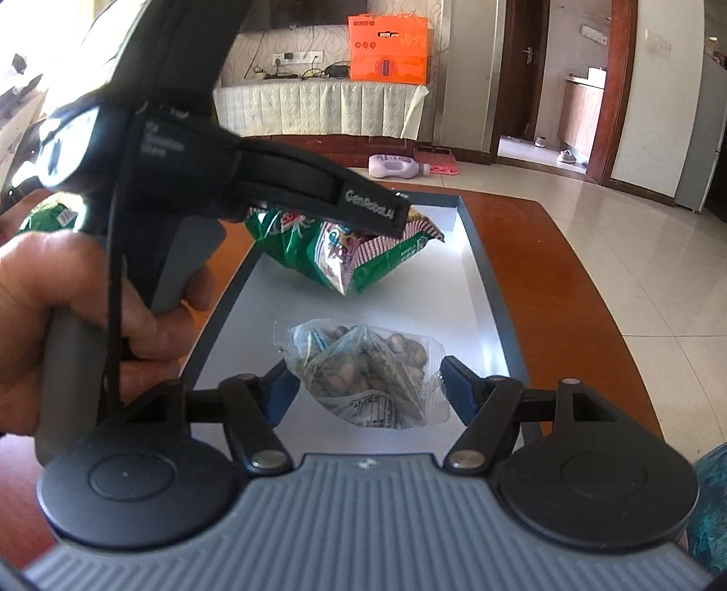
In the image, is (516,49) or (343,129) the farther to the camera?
(516,49)

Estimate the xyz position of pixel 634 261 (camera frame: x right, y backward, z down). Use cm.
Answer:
(130.5, -128.7, -9.3)

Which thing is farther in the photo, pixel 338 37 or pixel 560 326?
pixel 338 37

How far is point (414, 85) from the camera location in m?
1.611

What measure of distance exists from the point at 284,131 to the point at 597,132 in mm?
2430

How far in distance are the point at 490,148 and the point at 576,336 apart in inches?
88.94

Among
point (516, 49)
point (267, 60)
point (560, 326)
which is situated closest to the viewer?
point (560, 326)

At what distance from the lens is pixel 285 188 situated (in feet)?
0.397

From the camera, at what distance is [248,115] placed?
5.959ft

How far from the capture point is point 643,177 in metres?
2.073

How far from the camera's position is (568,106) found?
2827mm

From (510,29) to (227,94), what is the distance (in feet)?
6.182

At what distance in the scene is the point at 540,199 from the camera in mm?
1769

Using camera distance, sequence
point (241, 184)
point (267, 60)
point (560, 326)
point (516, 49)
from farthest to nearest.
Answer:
point (516, 49), point (267, 60), point (560, 326), point (241, 184)

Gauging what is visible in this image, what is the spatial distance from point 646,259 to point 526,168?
3.958 ft

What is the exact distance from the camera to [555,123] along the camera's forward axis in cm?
310.2

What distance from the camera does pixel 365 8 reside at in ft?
5.448

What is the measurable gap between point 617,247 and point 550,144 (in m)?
2.400

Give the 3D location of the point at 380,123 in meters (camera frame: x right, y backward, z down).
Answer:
(0.069, -1.771, -0.881)

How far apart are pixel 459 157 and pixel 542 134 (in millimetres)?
1808

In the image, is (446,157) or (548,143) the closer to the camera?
(446,157)

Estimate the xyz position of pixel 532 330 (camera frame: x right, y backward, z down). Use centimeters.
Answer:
(13.4, -25.4, 4.1)

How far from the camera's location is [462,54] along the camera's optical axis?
5.884 feet
